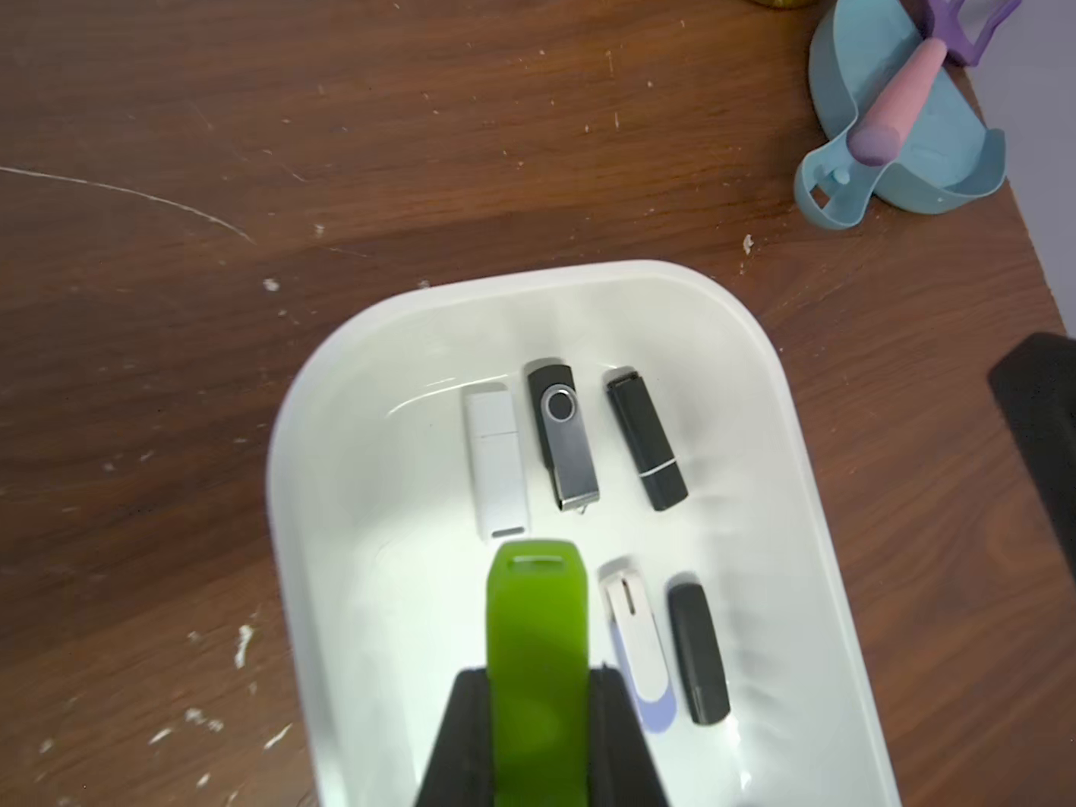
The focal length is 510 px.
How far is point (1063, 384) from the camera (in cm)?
11.3
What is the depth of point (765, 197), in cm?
27.6
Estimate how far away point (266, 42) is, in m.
0.205
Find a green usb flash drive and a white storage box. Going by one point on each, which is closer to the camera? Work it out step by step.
Green usb flash drive: pixel (538, 629), depth ≈ 8.4 cm
White storage box: pixel (325, 384), depth ≈ 13.6 cm
Comparison: 8.4 < 13.6
Closer to the camera: green usb flash drive
